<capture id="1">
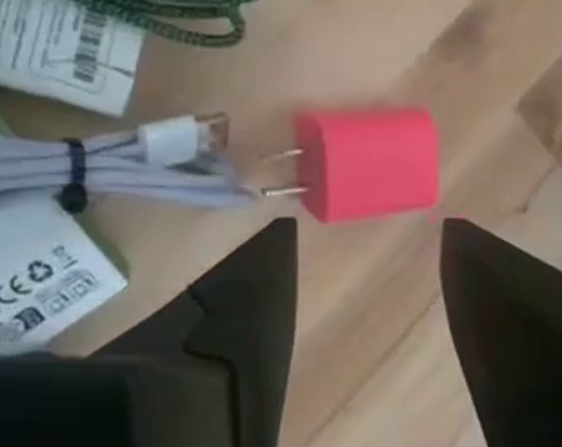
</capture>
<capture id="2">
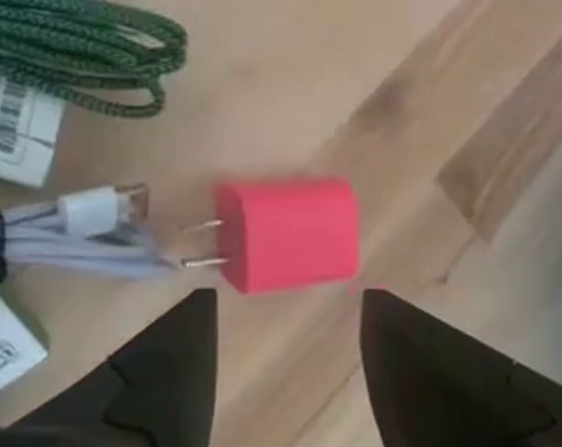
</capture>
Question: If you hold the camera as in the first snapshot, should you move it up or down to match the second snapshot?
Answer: up

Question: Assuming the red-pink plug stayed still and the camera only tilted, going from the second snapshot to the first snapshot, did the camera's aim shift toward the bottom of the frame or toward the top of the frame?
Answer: toward the bottom of the frame

